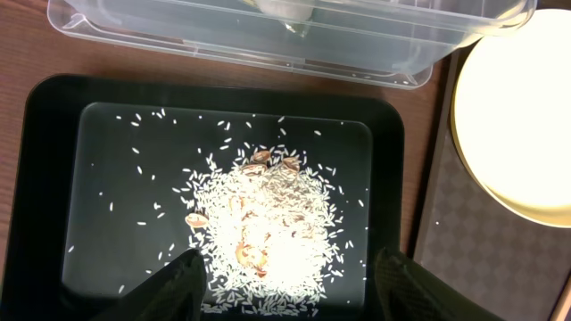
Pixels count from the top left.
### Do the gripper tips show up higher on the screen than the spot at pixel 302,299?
yes

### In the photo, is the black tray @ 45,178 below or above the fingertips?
above

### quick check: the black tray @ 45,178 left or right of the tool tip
left

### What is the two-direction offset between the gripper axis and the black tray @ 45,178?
left: 17.9 cm; down: 3.3 cm

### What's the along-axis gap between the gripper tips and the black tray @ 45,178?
11.4 cm

